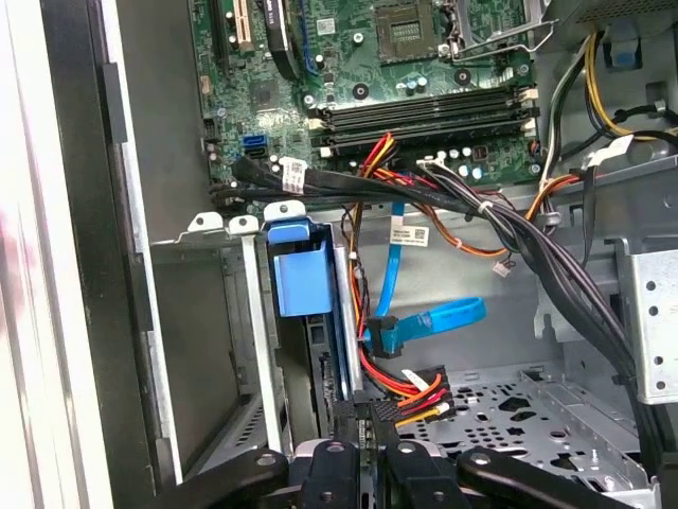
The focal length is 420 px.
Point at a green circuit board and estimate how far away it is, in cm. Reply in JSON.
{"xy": [248, 100], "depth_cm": 31.4}
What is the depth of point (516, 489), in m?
0.097
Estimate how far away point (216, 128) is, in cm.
30.8
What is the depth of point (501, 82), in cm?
30.3
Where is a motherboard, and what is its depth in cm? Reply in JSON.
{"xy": [307, 80], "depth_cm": 31.1}
